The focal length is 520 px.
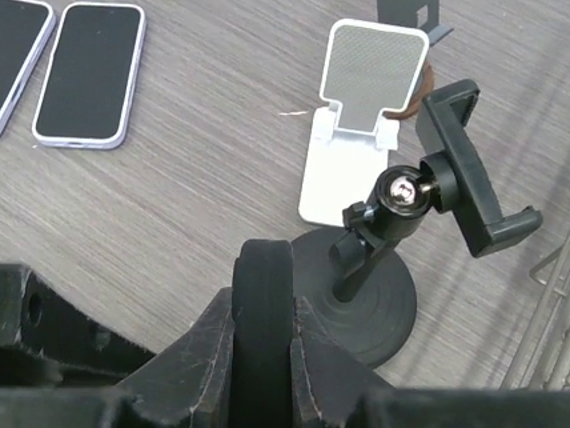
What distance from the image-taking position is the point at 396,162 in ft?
1.46

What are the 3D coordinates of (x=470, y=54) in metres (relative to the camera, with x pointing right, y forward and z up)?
(0.173, 0.499, 0.149)

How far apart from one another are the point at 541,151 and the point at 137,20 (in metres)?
0.38

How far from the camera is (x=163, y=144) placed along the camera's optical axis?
17.25 inches

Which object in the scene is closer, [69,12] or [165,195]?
[165,195]

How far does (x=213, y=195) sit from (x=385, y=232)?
0.21 metres

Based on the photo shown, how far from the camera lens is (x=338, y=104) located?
392 millimetres

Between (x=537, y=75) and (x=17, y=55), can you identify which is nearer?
(x=17, y=55)

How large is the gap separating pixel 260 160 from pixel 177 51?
13.6 centimetres

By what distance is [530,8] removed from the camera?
1.736 ft

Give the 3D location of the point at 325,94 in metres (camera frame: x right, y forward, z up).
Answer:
(0.029, 0.388, 0.087)

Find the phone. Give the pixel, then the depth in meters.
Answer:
(263, 280), 0.113 meters

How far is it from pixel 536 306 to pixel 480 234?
0.716ft

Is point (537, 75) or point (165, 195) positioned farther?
point (537, 75)

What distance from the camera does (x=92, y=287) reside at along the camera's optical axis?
0.38 metres

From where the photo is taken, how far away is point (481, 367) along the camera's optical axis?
0.38 meters

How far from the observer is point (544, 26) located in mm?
520

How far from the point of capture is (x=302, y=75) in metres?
0.48
